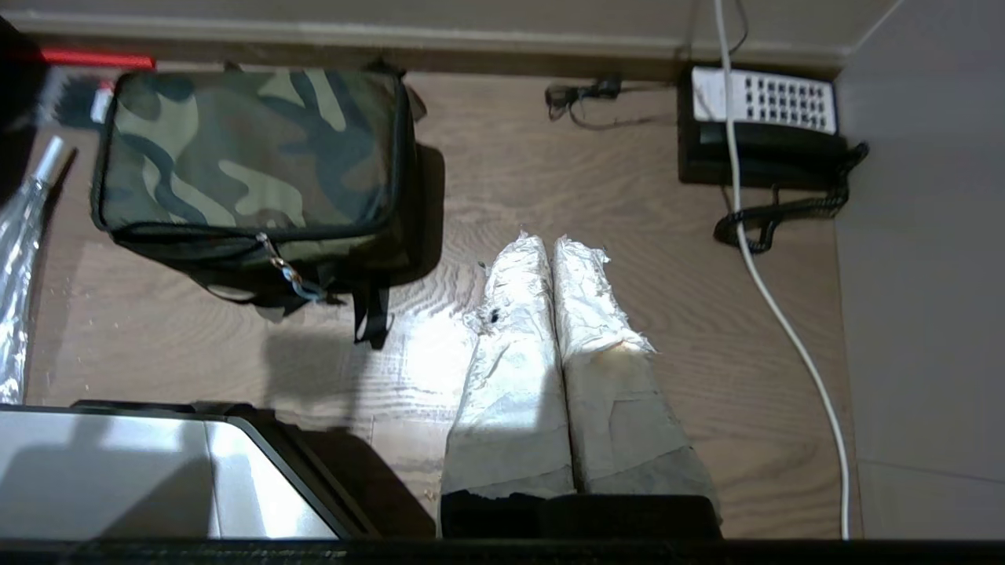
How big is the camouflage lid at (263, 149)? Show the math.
Actual span ~ 30.1 cm
Opposite edges: (105, 149), (393, 149)
Apparent span = 393 - 105 = 288 px
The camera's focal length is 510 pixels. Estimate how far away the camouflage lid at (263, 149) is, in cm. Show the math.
Distance from the camera = focal length * actual span / apparent span = 510 * 30.1 / 288 = 53.3 cm
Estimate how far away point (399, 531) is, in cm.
61.5
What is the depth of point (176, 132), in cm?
53.4
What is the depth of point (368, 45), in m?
0.702
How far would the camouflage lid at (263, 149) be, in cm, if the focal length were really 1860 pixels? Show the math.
Distance from the camera = focal length * actual span / apparent span = 1860 * 30.1 / 288 = 194.4 cm
